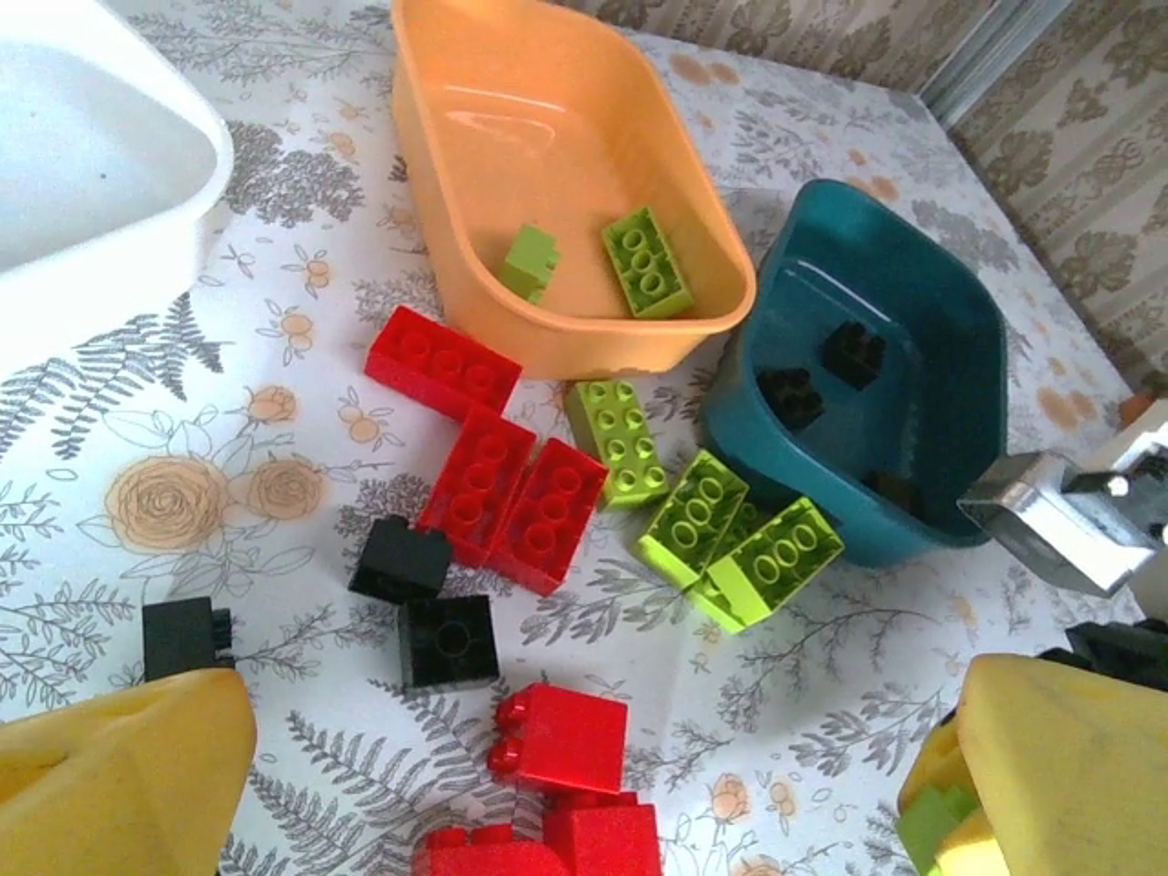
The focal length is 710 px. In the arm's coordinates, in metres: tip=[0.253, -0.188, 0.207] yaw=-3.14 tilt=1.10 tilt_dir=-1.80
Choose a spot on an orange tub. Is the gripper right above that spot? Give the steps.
Orange tub: pixel (457, 110)
Going straight down, the gripper lands at: (372, 835)
Offset right in the picture: about -0.017 m (measured in the arm's xy plane; from this camera angle, the point appears right of the landing spot)
Offset up in the picture: about 0.393 m
Picture right, in the arm's axes = (cos(yaw), sin(yaw)) = (cos(-3.14), sin(-3.14)) = (-1.000, -0.002)
Picture up, in the arm's axes = (-sin(yaw), cos(yaw)) = (0.002, -1.000)
Move = offset right * picture right + offset up * picture up = -0.017 * (-1.000, -0.002) + 0.393 * (0.002, -1.000) = (0.018, -0.393) m
Target = tip + move = (0.253, -0.188) + (0.018, -0.393) = (0.271, -0.581) m
Length of the move = sqrt(0.018^2 + (-0.393)^2) = 0.393 m
Lined up (within 0.02 m)? 0.393 >= 0.02, so no
